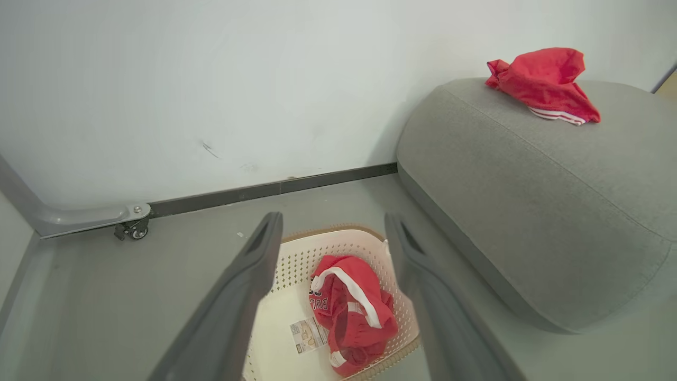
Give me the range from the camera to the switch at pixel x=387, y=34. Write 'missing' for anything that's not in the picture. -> missing
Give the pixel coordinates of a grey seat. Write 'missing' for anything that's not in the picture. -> x=529, y=201
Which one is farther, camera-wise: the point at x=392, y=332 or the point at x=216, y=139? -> the point at x=216, y=139
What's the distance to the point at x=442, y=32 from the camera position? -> approx. 23.7 inches
